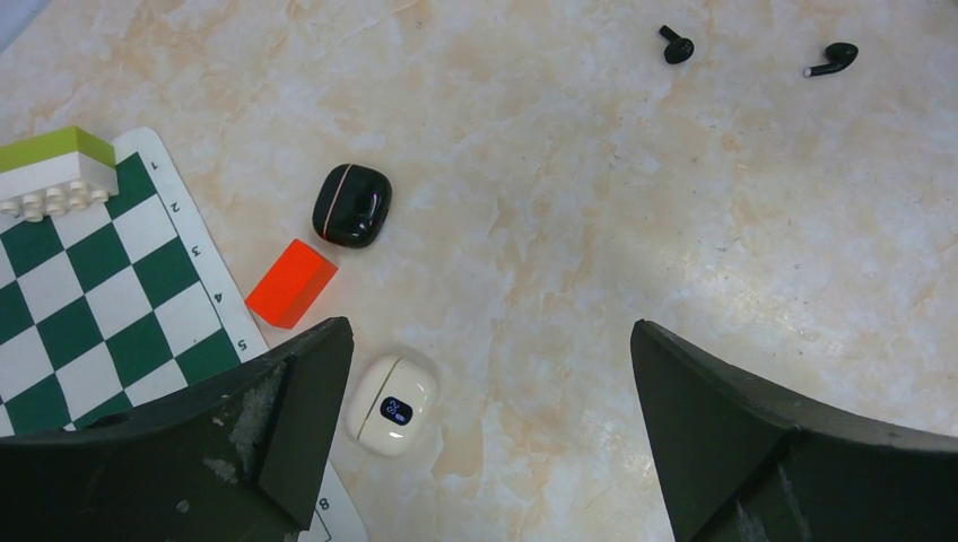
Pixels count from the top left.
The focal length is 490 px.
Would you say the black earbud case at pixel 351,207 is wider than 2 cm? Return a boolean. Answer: true
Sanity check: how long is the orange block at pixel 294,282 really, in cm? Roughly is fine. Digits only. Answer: 5
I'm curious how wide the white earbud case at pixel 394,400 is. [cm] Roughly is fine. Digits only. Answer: 4
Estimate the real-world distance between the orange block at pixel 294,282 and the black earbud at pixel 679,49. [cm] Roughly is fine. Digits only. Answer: 29
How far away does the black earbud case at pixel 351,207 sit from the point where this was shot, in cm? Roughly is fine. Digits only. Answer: 30
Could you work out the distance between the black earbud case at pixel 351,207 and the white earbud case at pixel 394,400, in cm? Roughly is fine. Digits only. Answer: 12
